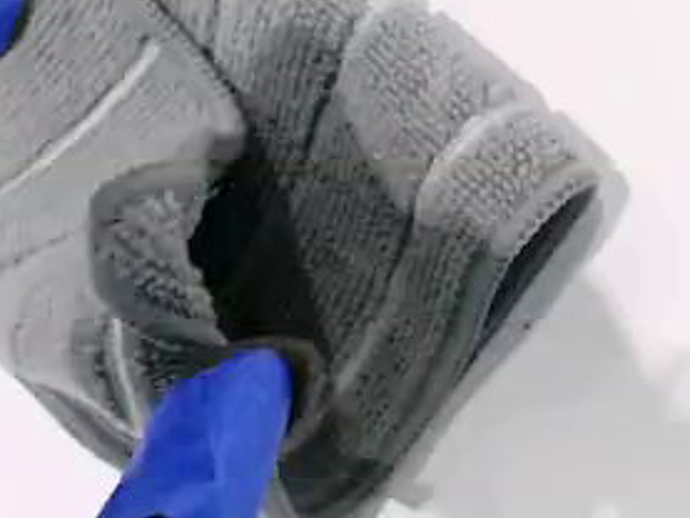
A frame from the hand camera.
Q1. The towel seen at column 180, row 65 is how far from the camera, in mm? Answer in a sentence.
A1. Measured from the camera, the towel seen at column 180, row 65 is 169 mm away.

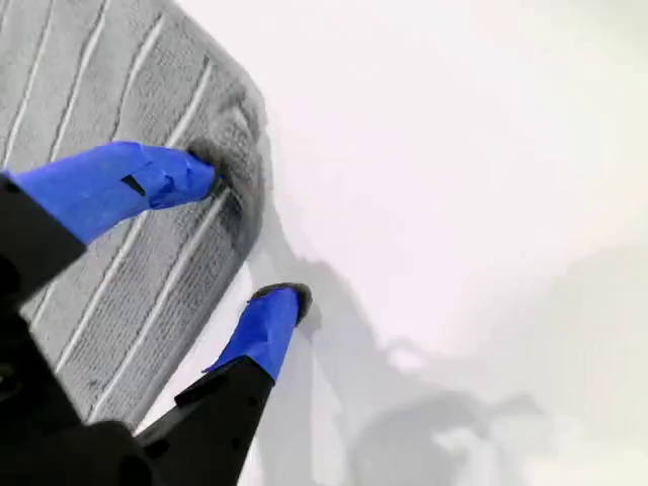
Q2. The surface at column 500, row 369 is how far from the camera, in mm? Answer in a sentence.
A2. Measured from the camera, the surface at column 500, row 369 is 138 mm away.

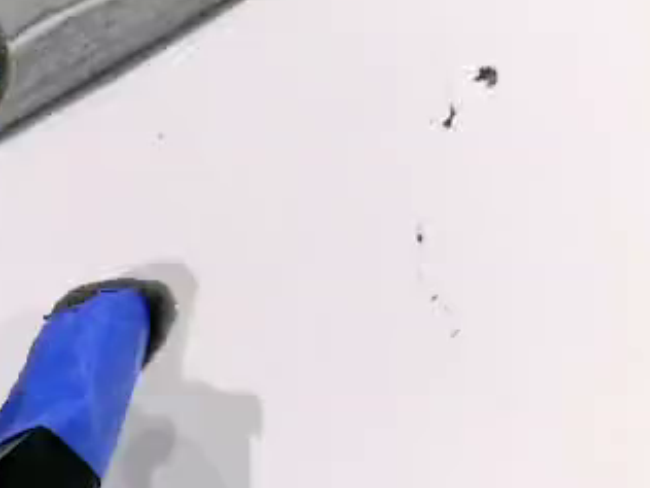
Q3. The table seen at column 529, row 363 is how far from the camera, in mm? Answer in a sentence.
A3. Measured from the camera, the table seen at column 529, row 363 is 140 mm away.

